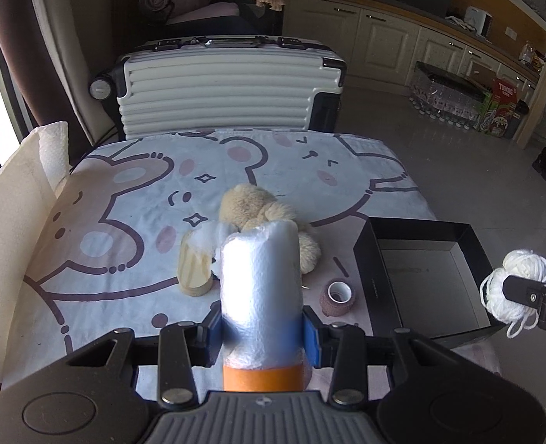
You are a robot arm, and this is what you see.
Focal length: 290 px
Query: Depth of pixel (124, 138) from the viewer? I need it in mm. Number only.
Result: 628
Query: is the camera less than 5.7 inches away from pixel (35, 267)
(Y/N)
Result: N
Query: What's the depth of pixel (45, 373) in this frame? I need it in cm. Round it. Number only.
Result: 5
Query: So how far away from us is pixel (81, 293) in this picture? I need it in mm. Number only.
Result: 332
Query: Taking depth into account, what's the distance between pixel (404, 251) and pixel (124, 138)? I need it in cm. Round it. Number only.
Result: 66
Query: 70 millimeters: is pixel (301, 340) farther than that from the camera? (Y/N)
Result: Y
